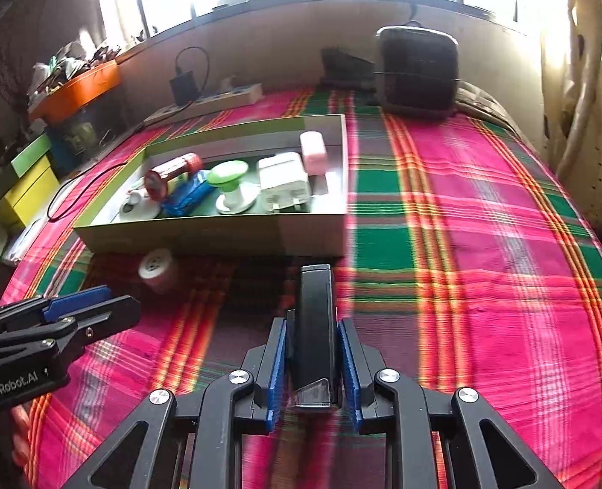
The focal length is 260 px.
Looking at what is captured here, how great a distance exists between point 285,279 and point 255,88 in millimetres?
430

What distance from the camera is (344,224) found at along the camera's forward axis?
140mm

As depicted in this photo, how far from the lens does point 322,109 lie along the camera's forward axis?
0.36 m

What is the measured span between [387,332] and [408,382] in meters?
0.05

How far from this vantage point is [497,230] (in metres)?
0.16

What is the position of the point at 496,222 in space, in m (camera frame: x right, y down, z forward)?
(0.152, -0.020, 0.164)

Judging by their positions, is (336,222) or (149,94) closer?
(336,222)

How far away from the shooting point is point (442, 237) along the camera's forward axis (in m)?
0.16

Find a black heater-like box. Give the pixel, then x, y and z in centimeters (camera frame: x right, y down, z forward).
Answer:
(416, 74), at (14.8, -22.6, 26.7)

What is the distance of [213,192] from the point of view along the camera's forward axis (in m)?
0.23

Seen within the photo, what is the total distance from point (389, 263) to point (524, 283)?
0.10m

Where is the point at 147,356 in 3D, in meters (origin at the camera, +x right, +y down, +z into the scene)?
(-0.094, 0.066, 0.128)

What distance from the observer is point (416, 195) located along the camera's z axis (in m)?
0.19

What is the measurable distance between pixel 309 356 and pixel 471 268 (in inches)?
4.57

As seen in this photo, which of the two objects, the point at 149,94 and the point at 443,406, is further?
the point at 149,94

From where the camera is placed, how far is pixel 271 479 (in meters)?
0.08

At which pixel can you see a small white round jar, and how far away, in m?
[157,269], 0.150 m

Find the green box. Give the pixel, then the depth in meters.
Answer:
(209, 234), 0.158 meters

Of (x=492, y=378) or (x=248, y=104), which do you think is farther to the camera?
(x=248, y=104)

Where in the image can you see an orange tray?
[77,91]

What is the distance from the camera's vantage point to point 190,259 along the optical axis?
0.579 ft
